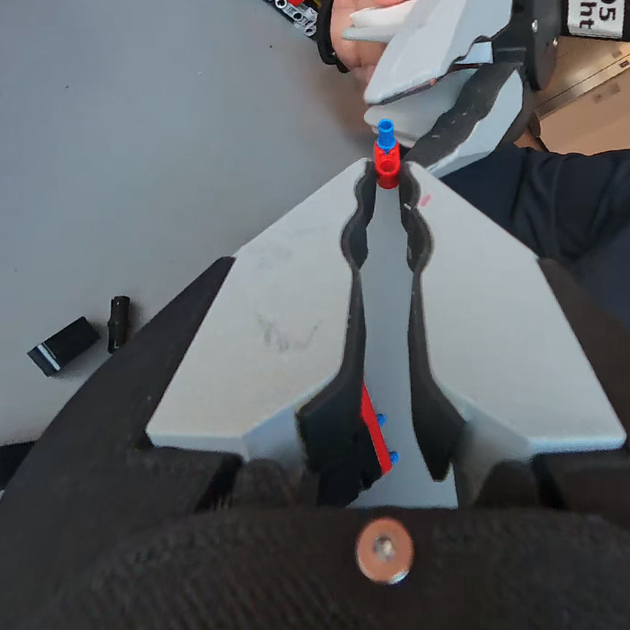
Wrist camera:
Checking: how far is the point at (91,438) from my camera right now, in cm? Approximately 7.4 centimetres.
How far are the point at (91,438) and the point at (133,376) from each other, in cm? Approximately 1.0 centimetres.
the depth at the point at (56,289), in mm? Approximately 147 millimetres.
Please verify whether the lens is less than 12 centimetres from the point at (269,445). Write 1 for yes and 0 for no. 1
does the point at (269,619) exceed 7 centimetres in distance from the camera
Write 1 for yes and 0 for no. 0
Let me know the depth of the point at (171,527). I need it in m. Approximately 0.061 metres.
